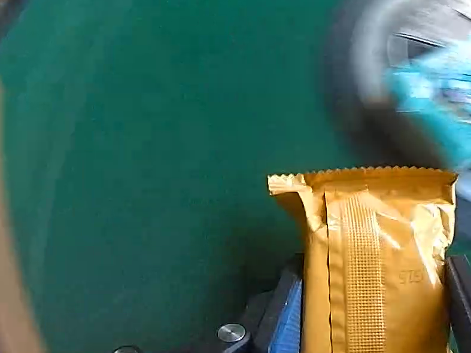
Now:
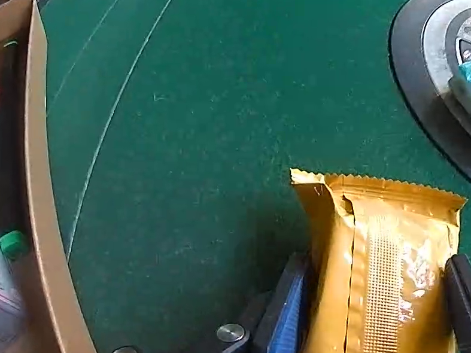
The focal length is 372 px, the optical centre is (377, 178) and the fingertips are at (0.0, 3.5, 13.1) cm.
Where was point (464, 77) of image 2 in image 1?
[392, 87]
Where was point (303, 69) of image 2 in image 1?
[236, 84]
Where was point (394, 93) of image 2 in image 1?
[321, 107]
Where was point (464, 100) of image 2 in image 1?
[392, 113]
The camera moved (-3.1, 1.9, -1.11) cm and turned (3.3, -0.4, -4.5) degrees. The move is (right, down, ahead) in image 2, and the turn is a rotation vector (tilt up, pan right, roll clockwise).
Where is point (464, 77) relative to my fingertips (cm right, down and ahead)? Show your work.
In image 1: (392, 87)
Lens distortion: small
With the camera's turn undone = (392, 87) rotated by (-3.3, 0.4, 4.5) degrees = (401, 111)
Disparity in x = 401 - 464 = -63 px
Pixels from centre = 401 - 377 = 24 px
Depth = (focal length * move right - pixels from centre * move ahead) / disparity = (372 * (-3.1) - 24 * (-1.11)) / (-63) = (-1153.2 - (-26.64)) / (-63) = -1126.56 / (-63) = 17.9 cm
Right of the camera ≈ 4.4 cm
Down from the camera ≈ -5.1 cm
From the fingertips = (right, down, depth) - fingertips = (4.4, -5.1, 17.9) - (0.0, 3.5, 13.1) = (4.4, -8.6, 4.8) cm
Between the fingers? no
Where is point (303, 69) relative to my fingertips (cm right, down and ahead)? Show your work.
In image 1: (236, 84)
Lens distortion: too large to triangulate
Depth by eye ≈ 18.6 cm
Right of the camera ≈ -3.9 cm
Down from the camera ≈ -5.7 cm
From the fingertips = (right, down, depth) - fingertips = (-3.9, -5.7, 18.6) - (0.0, 3.5, 13.1) = (-3.9, -9.2, 5.5) cm
Between the fingers? no
